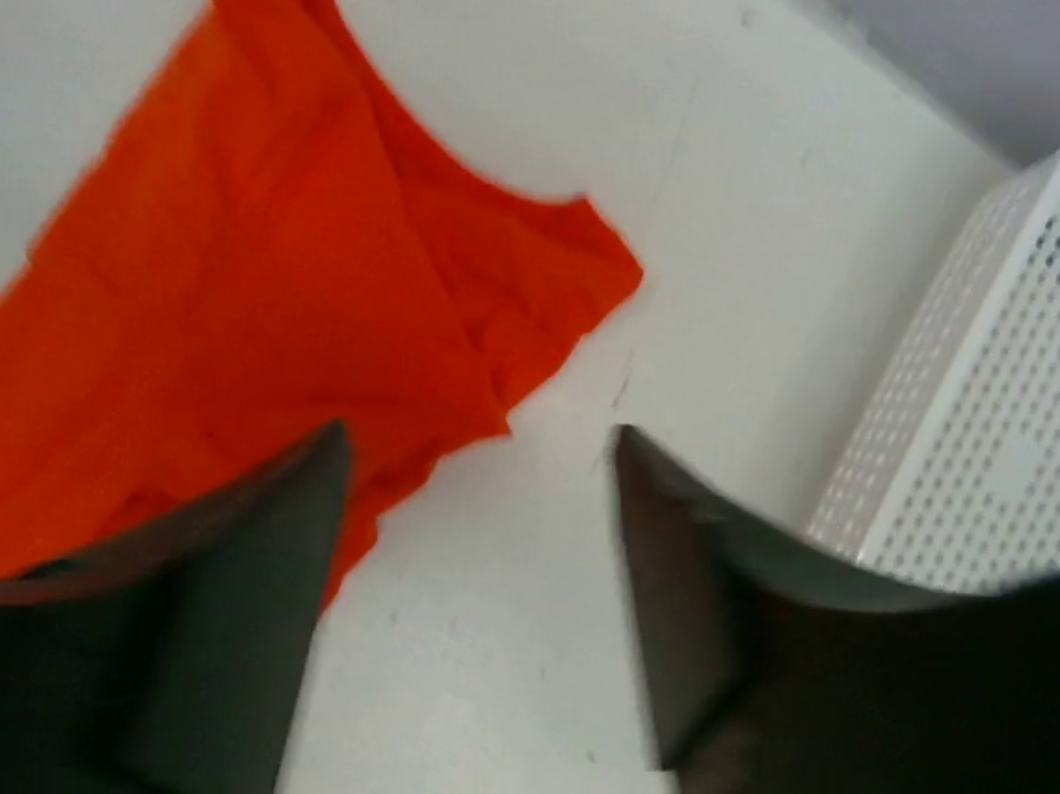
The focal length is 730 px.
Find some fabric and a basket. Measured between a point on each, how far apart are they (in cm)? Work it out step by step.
Fabric: pixel (272, 264), depth: about 34.0 cm
Basket: pixel (966, 486), depth: about 39.7 cm
Gap across the image: about 38.0 cm
Depth gap = 39.7 - 34.0 = 5.7 cm
Total distance = sqrt(gap across the image^2 + depth gap^2) = sqrt(38.0^2 + 5.7^2) = 38.4 cm
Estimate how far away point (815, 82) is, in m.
0.39
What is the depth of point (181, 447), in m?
0.34
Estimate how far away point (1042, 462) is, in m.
0.40
